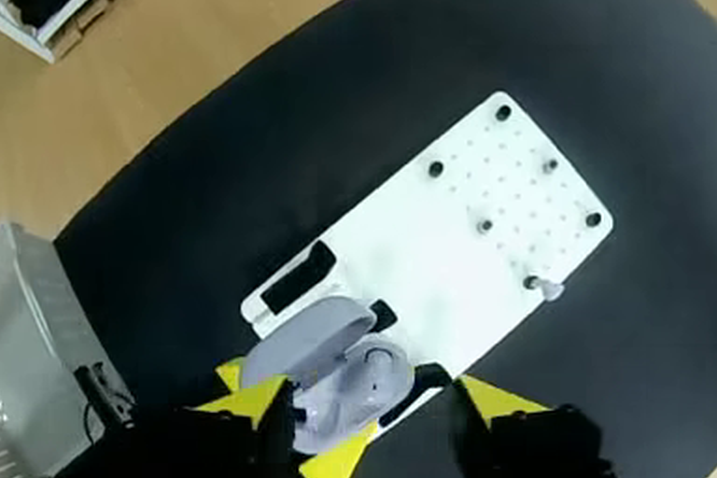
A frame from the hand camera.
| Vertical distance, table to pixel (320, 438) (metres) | 0.198 |
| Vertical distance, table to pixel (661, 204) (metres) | 0.000 |
